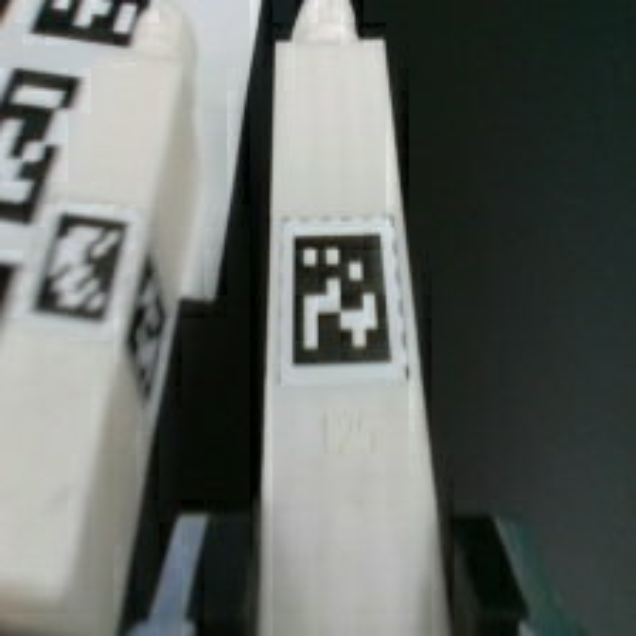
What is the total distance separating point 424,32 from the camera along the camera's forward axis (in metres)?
0.208

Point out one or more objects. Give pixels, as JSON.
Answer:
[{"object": "white desk leg", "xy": [347, 342]}]

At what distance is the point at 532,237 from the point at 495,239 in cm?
1.4

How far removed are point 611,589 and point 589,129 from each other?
0.111 m

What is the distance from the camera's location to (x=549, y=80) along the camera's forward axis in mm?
197

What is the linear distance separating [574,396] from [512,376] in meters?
0.019

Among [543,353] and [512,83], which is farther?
[512,83]

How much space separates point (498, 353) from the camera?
14.7cm

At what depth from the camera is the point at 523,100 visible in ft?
0.630

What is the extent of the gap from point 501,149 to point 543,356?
0.057 metres

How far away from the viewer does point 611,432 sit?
0.453 feet

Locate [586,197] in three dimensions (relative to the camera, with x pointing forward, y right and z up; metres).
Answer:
(0.173, 0.101, 0.025)

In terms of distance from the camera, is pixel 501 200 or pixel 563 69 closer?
pixel 501 200

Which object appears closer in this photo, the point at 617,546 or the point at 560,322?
the point at 617,546

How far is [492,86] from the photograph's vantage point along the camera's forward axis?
19.5 cm

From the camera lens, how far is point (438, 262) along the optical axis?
6.30 inches

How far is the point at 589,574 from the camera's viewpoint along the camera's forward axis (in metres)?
0.123

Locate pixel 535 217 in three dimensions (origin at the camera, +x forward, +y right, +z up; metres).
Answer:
(0.168, 0.079, 0.020)
